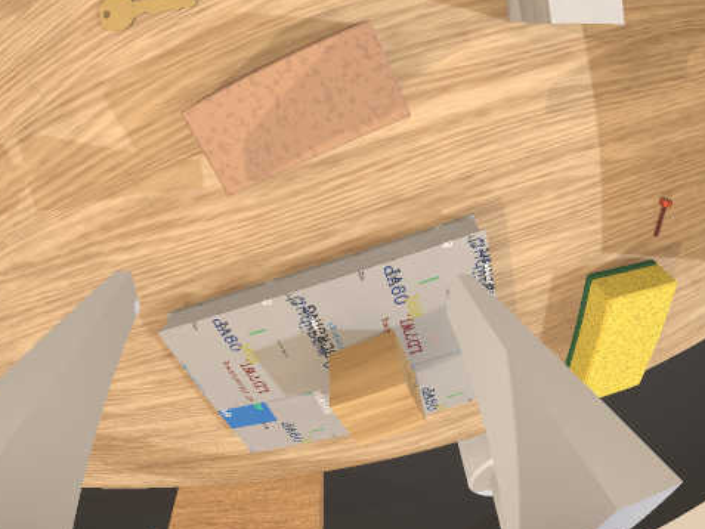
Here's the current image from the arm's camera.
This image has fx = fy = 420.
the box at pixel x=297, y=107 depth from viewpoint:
14 centimeters
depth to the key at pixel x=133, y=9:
15 centimeters
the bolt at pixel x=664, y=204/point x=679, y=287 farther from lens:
Point x=679, y=287
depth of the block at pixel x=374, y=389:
21 centimeters
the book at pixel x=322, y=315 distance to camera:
23 centimeters
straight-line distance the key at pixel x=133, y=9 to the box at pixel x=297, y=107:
10 centimeters
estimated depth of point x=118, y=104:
18 centimeters
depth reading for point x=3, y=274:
22 centimeters
